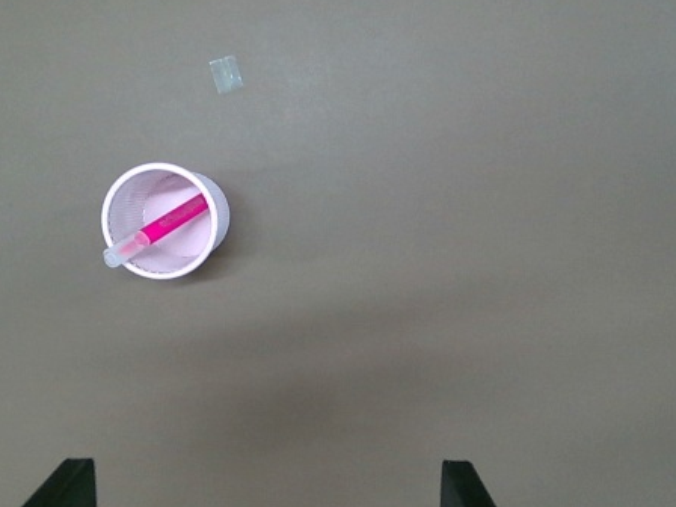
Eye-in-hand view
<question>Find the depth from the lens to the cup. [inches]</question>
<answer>18.1</answer>
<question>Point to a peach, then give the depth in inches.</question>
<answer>No peach in view</answer>
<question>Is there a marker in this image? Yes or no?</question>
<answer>Yes</answer>
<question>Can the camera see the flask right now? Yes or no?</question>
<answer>No</answer>
